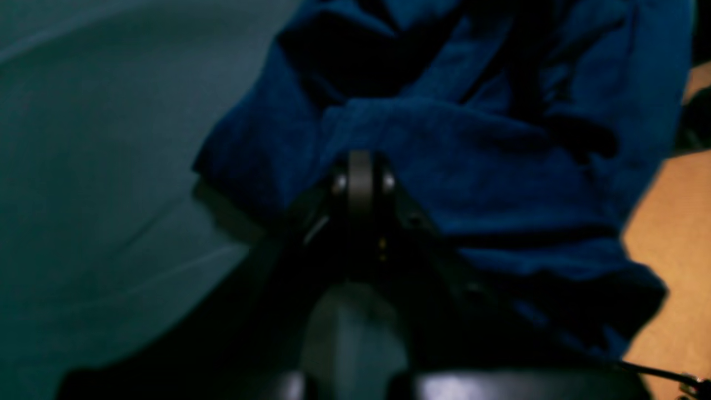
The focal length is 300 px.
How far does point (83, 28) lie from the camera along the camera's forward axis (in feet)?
0.476

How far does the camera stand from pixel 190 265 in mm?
146

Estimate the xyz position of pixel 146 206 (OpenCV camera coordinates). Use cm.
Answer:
(-10.4, 0.2, 14.5)

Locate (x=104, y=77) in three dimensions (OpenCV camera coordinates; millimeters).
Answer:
(-126, -62, 146)

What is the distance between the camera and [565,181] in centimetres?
14.6

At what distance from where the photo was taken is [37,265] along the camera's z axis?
13.7 cm

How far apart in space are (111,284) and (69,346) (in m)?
0.033

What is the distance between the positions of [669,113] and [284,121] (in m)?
0.204

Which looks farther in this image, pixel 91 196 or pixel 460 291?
pixel 91 196

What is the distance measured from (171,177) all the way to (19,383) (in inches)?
4.53

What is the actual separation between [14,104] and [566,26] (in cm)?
27.5

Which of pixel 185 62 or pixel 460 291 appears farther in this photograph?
pixel 185 62

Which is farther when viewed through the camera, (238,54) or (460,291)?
(238,54)

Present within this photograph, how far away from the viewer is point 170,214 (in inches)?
5.77

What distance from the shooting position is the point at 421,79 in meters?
0.152

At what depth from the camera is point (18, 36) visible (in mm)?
141

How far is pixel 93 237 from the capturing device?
141 mm
